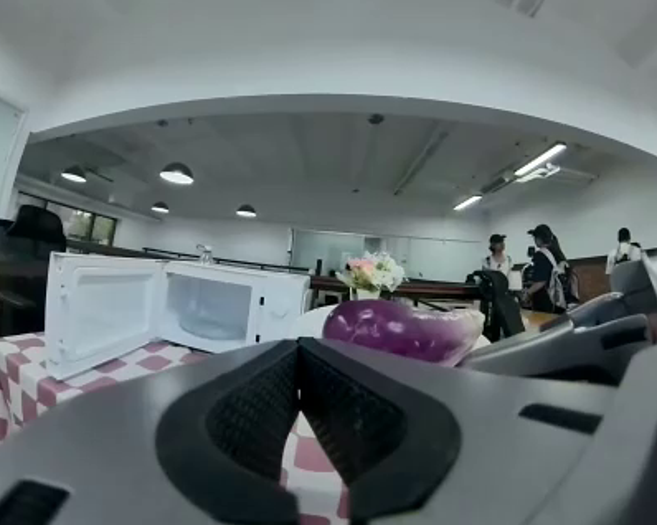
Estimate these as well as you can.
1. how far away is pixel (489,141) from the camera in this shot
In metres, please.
3.28 m
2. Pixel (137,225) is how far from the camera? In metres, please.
4.94 m
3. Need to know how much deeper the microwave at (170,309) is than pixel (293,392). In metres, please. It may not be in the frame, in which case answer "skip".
0.62 m
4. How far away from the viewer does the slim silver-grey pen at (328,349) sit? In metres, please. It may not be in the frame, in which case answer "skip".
skip
